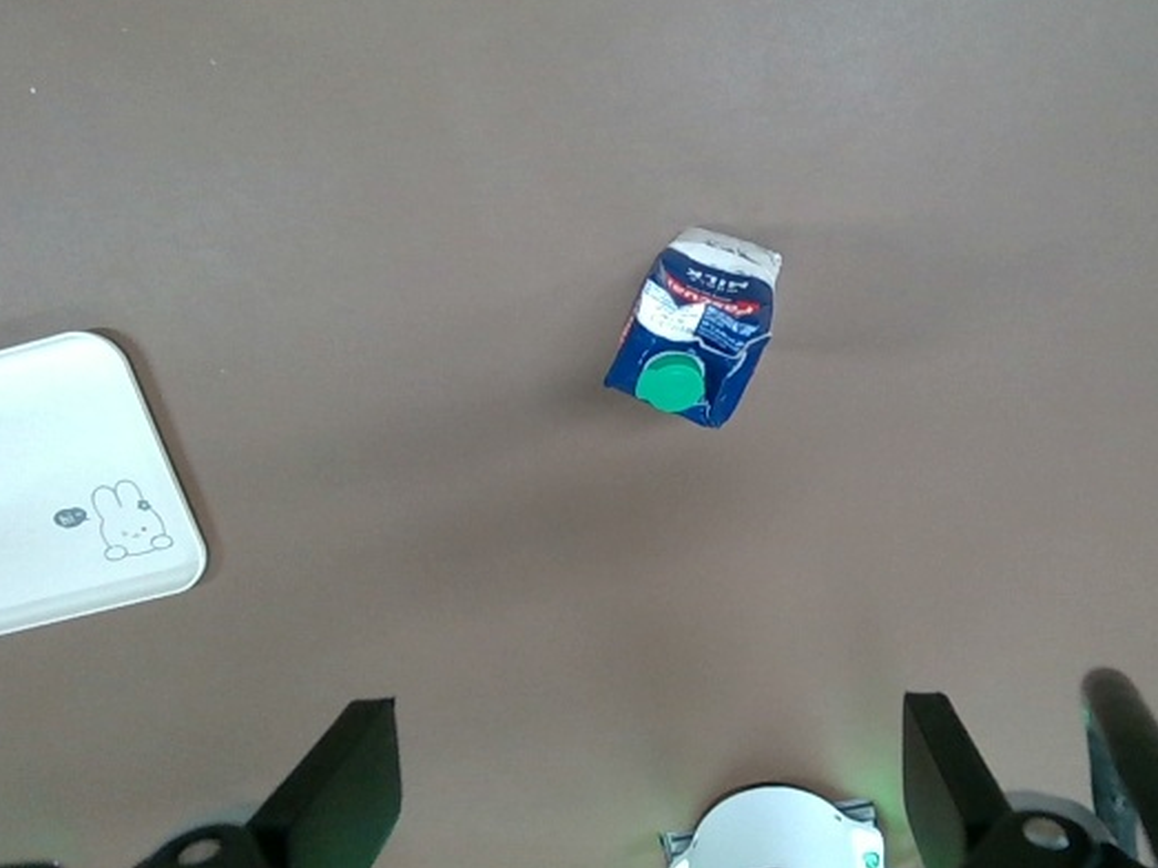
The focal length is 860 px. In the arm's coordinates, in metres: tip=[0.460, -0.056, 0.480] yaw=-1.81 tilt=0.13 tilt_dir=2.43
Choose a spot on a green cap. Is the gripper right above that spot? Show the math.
Green cap: pixel (669, 384)
Going straight down, the gripper lands at: (714, 380)
Error right in the image: about -0.023 m
Error up in the image: about -0.002 m
Image right, in the arm's axes = (cos(yaw), sin(yaw)) = (cos(-1.81), sin(-1.81)) = (-0.237, -0.972)
Image up, in the arm's axes = (-sin(yaw), cos(yaw)) = (0.972, -0.237)
Move = error right * image right + error up * image up = -0.023 * (-0.237, -0.972) + (-0.002) * (0.972, -0.237) = (0.004, 0.023) m
Goal = tip + move = (0.460, -0.056) + (0.004, 0.023) = (0.464, -0.033) m
Distance to move = sqrt(0.004^2 + 0.023^2) = 0.023 m
Lined up (within 0.02 m)? 0.023 >= 0.02, so no
